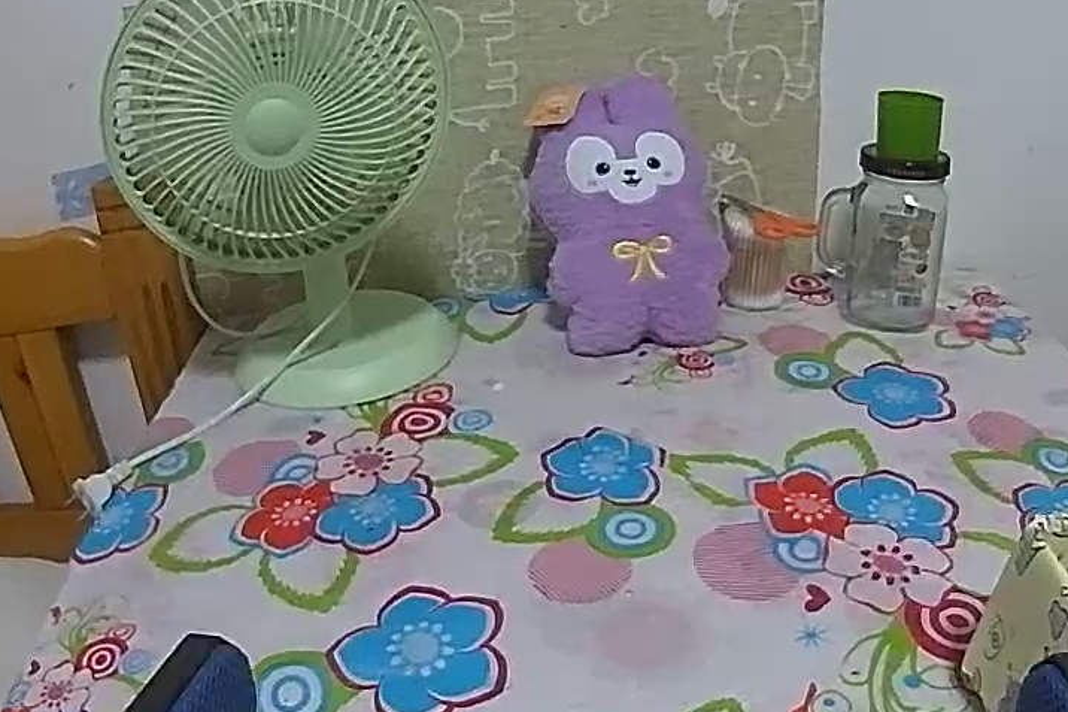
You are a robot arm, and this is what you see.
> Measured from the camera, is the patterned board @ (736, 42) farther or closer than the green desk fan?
farther
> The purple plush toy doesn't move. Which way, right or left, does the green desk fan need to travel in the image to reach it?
right
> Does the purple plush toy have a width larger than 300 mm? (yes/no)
No
